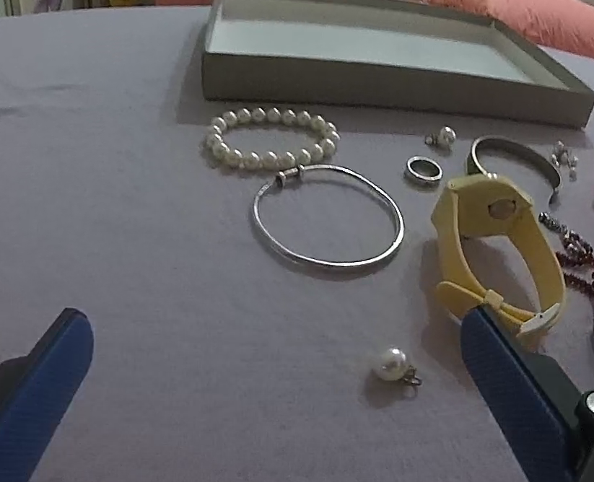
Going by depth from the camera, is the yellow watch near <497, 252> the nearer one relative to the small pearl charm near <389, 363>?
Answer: No.
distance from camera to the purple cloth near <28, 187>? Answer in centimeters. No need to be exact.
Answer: 21 cm.
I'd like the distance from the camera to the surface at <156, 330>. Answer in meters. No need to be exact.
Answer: 0.16 m.
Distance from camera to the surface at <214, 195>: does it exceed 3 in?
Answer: Yes.
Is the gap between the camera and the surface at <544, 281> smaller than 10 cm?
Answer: No.
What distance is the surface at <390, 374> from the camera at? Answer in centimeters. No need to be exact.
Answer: 15 cm.
